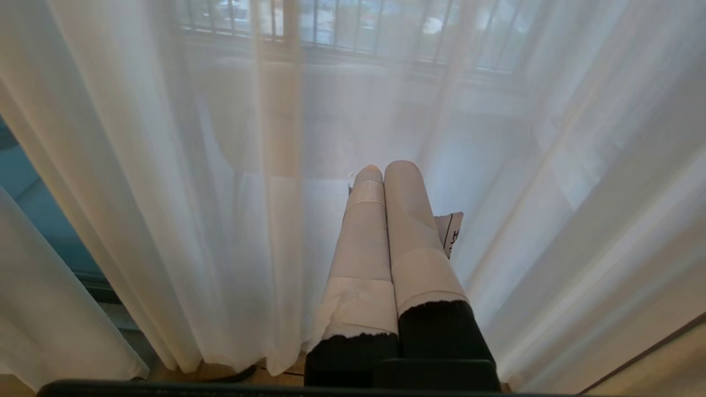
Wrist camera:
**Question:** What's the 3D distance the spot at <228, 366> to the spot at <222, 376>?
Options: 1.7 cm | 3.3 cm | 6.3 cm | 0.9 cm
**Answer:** 3.3 cm

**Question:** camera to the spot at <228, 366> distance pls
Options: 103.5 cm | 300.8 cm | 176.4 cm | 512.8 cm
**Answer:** 103.5 cm

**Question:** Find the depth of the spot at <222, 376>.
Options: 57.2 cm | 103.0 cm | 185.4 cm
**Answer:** 103.0 cm

